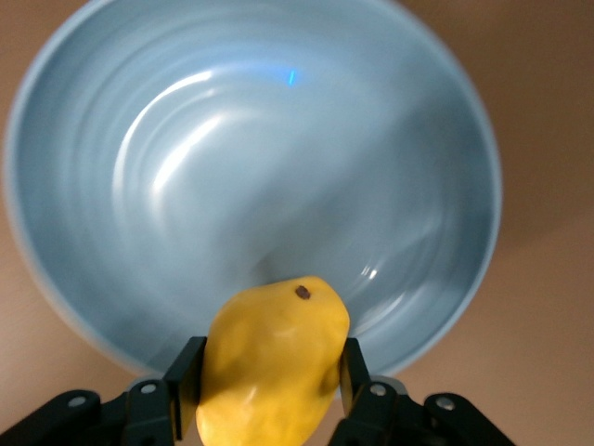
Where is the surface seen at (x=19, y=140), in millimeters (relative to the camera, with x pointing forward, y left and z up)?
(130, 103, 31)

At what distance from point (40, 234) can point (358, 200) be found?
141mm

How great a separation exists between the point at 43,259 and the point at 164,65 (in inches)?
3.94

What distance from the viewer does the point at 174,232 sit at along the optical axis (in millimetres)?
177

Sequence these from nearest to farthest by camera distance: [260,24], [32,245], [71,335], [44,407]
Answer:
[44,407] → [260,24] → [32,245] → [71,335]

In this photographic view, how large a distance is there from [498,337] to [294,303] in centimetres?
13.7

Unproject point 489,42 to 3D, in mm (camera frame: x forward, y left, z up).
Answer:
(137, -73, 70)

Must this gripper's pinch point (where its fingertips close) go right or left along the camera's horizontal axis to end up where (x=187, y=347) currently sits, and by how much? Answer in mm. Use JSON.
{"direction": "left", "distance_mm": 35}

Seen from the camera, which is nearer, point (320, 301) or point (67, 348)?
point (320, 301)

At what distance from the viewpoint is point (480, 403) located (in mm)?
230

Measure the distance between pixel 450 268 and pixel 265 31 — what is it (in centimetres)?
12.8

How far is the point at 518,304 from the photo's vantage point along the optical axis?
0.632 ft

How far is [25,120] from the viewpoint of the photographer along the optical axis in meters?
0.128

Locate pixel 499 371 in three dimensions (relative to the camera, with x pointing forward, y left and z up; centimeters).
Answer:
(21.6, -12.2, -8.9)

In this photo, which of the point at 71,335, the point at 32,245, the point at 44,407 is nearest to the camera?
the point at 44,407

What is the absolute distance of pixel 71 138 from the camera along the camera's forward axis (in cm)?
14.6

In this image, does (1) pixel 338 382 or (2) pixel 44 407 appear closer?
(2) pixel 44 407

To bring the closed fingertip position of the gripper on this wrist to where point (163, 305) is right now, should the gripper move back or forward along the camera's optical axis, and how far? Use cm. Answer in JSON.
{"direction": "forward", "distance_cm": 2.9}

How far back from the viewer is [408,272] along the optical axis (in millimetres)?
176

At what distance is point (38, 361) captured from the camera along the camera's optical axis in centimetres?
22.9

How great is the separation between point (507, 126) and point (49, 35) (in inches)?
7.54

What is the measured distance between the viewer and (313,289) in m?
0.147

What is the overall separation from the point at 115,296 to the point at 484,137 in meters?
0.184

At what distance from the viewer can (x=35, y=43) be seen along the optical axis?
5.66 inches

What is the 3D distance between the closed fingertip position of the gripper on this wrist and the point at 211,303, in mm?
52

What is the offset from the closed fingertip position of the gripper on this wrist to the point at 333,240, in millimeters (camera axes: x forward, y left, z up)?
(12, -28, 52)

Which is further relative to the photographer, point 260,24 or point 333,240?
point 333,240
